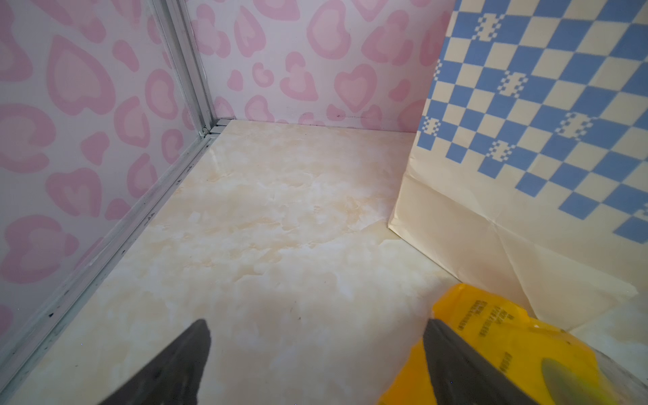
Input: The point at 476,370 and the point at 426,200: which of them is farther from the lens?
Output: the point at 426,200
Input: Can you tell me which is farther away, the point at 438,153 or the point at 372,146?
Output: the point at 372,146
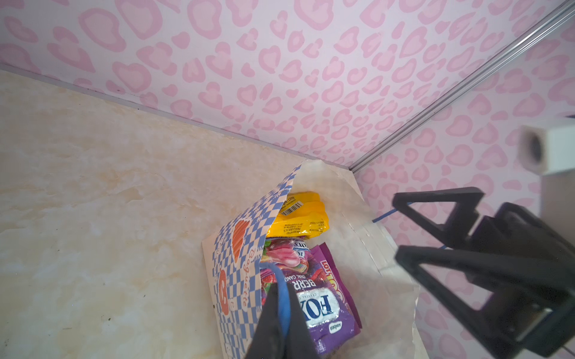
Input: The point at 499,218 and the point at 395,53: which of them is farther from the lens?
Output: the point at 395,53
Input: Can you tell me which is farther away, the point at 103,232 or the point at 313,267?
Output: the point at 103,232
